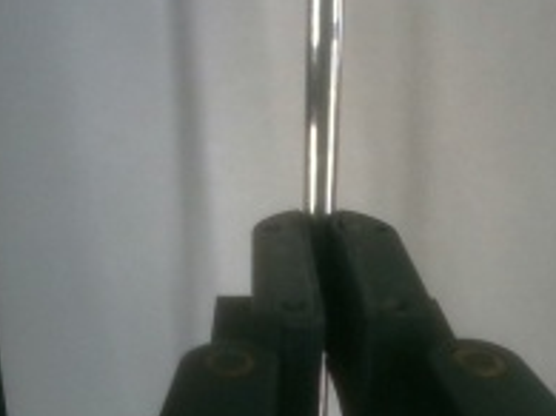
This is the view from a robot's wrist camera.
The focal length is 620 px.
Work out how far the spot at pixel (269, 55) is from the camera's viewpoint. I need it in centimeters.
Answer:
Roughly 17.1cm from the viewpoint.
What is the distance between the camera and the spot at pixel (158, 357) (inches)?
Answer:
Estimated at 6.8in.
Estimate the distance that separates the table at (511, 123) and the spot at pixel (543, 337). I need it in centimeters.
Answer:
The distance is about 6.5cm.
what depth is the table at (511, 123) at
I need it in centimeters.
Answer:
I'd say 18.1cm.
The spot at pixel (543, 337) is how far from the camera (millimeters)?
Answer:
186mm.
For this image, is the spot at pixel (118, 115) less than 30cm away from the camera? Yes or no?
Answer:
yes
